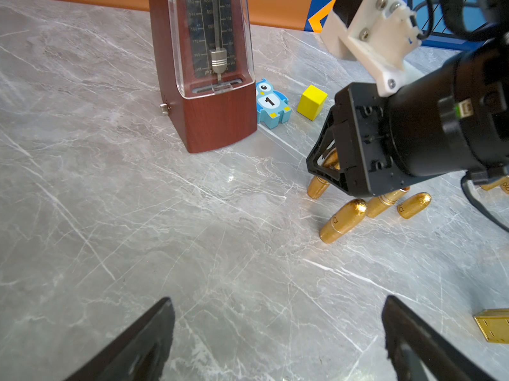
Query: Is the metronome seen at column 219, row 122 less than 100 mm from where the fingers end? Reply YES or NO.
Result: NO.
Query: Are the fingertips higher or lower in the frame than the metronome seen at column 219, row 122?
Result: Lower.
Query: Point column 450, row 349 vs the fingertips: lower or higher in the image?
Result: Lower.
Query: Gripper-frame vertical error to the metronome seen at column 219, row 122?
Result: 42 mm up.
